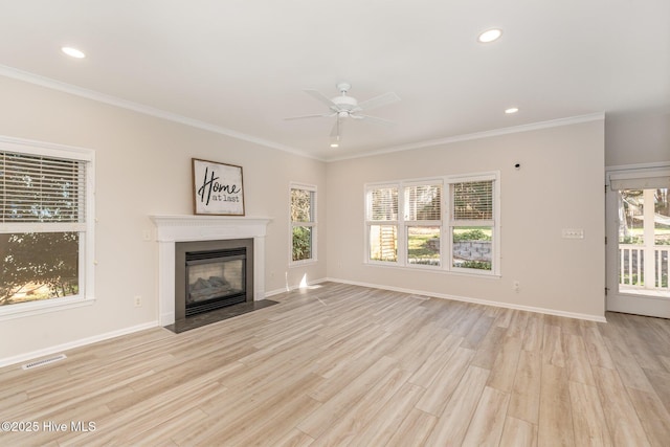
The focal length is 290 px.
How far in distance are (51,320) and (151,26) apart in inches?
121

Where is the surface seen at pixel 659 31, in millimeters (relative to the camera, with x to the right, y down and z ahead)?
(2520, -1490, 2266)

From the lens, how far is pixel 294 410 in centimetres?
213

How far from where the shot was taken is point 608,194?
440 centimetres

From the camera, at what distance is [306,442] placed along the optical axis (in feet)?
5.98

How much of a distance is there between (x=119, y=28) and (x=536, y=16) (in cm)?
310

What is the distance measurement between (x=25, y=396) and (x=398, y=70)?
13.8 ft

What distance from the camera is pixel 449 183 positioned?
518cm

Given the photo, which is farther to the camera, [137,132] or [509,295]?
[509,295]

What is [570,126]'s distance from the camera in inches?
164

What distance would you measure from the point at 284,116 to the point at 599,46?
11.0 feet

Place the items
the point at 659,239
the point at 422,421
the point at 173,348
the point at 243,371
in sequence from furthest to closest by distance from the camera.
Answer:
the point at 659,239 > the point at 173,348 > the point at 243,371 > the point at 422,421

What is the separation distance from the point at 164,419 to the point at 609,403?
3270mm

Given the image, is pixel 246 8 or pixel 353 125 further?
pixel 353 125

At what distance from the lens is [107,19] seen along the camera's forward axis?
7.00 feet

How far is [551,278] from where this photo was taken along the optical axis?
4.31 metres

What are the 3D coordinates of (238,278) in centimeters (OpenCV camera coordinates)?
(-162, 93, 488)

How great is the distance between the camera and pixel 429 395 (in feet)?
7.65

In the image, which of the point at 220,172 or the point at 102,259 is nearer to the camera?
the point at 102,259

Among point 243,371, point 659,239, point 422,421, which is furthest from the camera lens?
point 659,239

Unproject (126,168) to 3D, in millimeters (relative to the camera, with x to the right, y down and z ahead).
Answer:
(-2559, -680, 3570)

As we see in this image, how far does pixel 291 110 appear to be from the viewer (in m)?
3.83

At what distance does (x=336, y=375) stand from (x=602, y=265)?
396 centimetres
